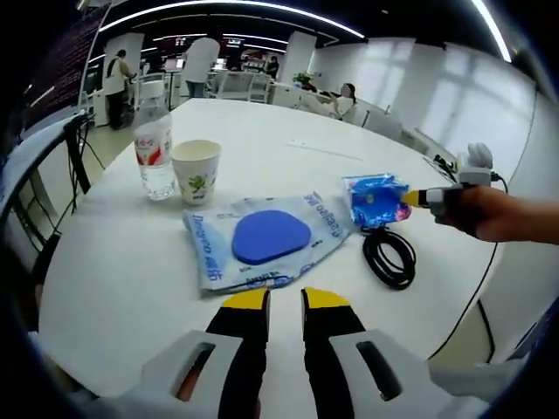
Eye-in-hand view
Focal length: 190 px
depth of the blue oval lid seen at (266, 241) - 23 cm
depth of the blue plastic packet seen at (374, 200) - 31 cm
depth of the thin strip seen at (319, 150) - 54 cm
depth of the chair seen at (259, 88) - 258 cm
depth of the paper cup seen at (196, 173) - 22 cm
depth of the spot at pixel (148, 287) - 15 cm
